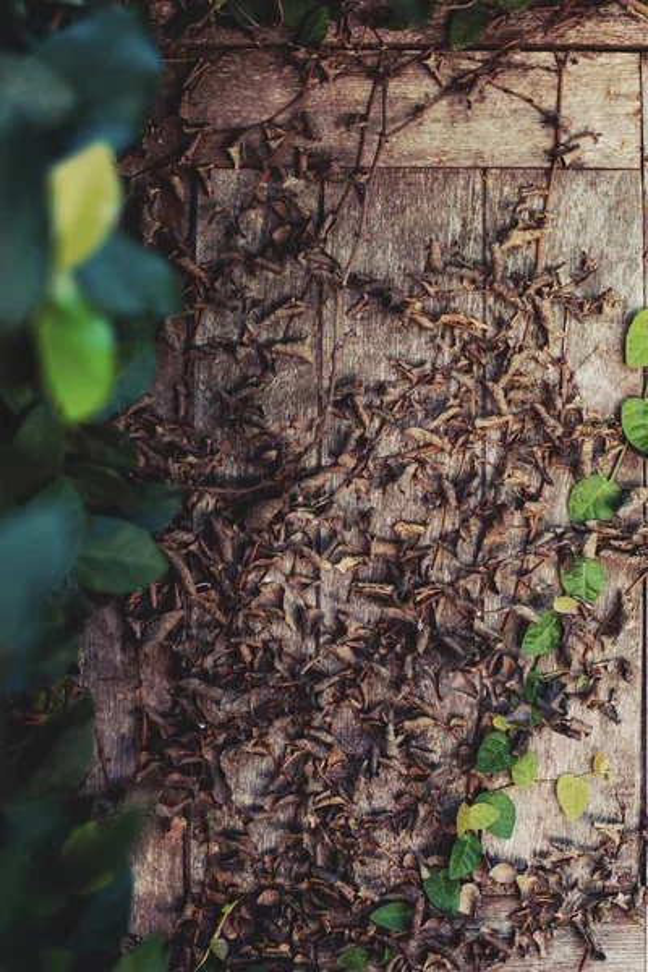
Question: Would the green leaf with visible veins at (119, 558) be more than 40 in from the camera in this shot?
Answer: No.

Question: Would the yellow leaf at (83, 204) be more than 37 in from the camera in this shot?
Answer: No.

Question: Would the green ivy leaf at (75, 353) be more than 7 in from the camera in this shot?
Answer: Yes.

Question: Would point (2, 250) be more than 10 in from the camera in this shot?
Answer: Yes.

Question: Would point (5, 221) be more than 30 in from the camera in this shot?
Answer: No.

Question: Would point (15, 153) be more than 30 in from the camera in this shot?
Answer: No.

